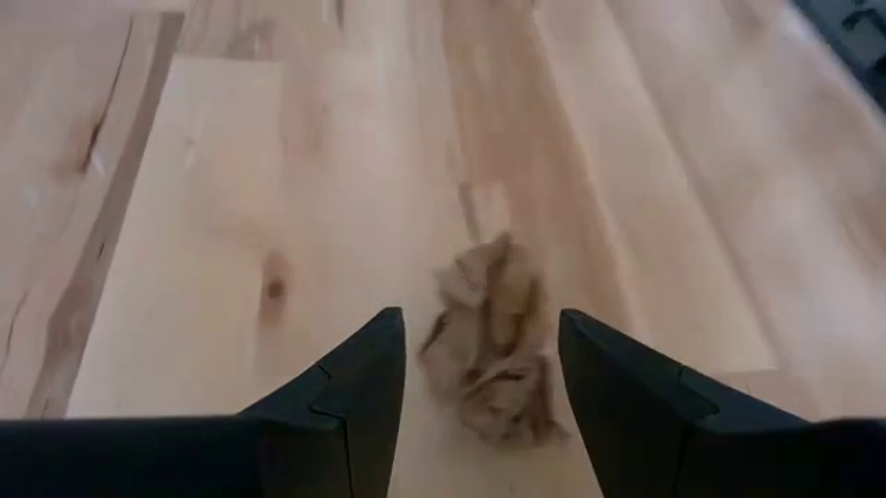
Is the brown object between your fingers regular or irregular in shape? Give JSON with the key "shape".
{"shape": "irregular"}
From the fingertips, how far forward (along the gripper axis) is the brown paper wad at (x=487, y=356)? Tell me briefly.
About 1.3cm, forward only.
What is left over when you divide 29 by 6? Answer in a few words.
A remainder of 5
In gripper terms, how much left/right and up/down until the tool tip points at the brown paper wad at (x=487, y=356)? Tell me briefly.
About 0.2cm to the right and 1.5cm down.
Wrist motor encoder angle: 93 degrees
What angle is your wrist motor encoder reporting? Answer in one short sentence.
My wrist motor encoder reports 93 degrees.
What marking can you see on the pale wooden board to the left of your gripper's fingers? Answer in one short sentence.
There is a dark brown knot in the wood.
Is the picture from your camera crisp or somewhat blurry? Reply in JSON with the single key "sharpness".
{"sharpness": "somewhat blurry"}
